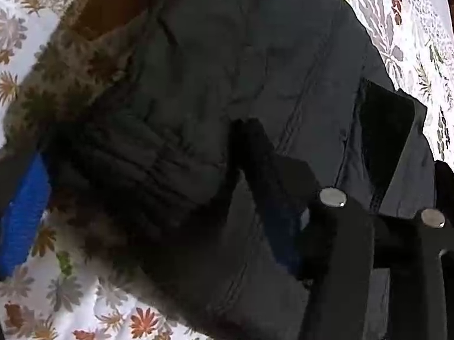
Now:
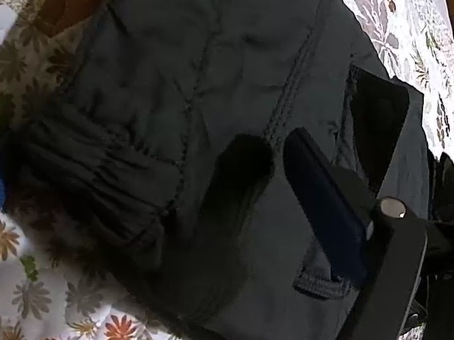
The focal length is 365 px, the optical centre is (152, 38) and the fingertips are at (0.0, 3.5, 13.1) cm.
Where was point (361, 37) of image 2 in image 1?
[371, 50]
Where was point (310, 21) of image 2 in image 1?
[325, 34]
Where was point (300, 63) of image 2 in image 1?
[313, 73]
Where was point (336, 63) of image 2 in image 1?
[348, 74]
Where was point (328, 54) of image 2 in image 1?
[339, 66]
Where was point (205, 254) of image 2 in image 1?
[233, 248]
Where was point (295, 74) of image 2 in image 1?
[308, 84]
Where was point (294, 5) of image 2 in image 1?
[312, 19]
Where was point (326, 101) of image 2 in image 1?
[337, 111]
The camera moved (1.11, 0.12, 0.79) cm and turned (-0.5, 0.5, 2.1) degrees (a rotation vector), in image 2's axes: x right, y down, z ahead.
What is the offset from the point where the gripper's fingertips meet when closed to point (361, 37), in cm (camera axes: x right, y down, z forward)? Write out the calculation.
Match in image 1: (371, 50)
Lens distortion: too large to triangulate
Estimated depth ≈ 18.8 cm
Right of the camera ≈ 12.2 cm
Down from the camera ≈ -0.1 cm
Offset = (right, down, depth) − fingertips = (12.2, -0.1, 18.8) − (0.0, 3.5, 13.1) = (12.2, -3.6, 5.7) cm
Between the fingers? no
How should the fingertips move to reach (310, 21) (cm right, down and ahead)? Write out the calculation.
Match in image 1: (325, 34)
Lens distortion: too large to triangulate
Estimated depth ≈ 15.2 cm
Right of the camera ≈ 7.0 cm
Down from the camera ≈ -0.8 cm
Offset = (right, down, depth) − fingertips = (7.0, -0.8, 15.2) − (0.0, 3.5, 13.1) = (7.0, -4.3, 2.1) cm
Between the fingers? no
